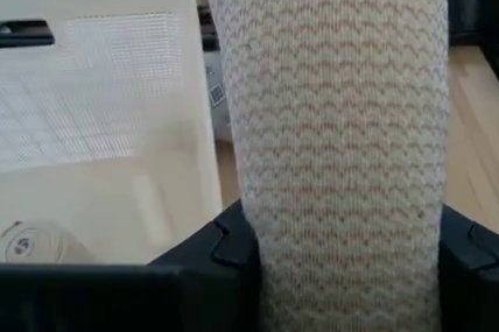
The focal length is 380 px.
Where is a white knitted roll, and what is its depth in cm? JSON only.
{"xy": [338, 87], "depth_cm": 6.4}
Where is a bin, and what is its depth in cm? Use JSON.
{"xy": [58, 64], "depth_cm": 30.7}
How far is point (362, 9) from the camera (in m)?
0.063
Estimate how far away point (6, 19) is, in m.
0.265
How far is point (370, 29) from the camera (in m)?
0.063
